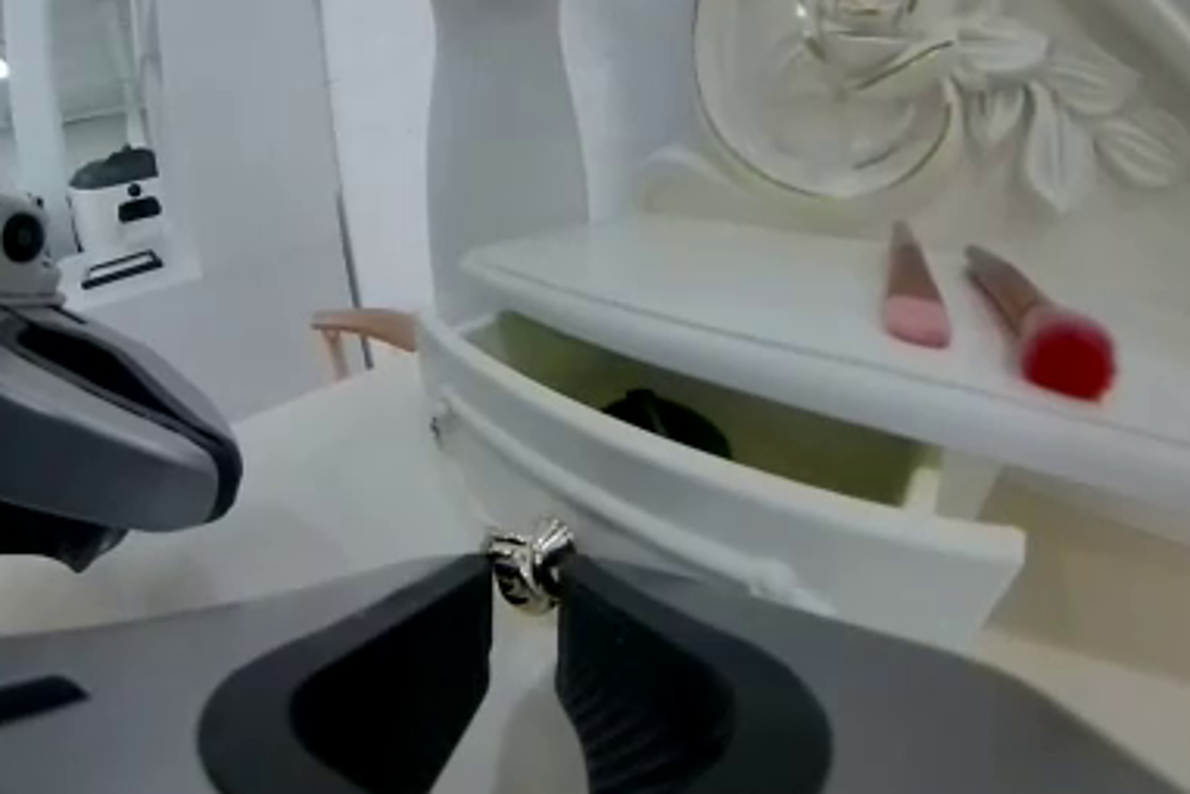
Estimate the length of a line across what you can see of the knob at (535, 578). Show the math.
Real size ≈ 1.5 cm
Endpoints: (526, 538), (544, 611)
Size in the image = √((544 − 526)² + (611 − 538)²) = 75 px
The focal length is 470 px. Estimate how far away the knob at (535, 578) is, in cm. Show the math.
Depth = focal length × real size ÷ size in the image = 470 × 1.5 ÷ 75 = 9.4 cm
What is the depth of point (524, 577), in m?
0.089
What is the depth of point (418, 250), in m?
0.625
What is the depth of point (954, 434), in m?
0.070
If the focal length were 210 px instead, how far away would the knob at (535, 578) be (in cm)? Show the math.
Depth = focal length × real size ÷ size in the image = 210 × 1.5 ÷ 75 = 4.2 cm
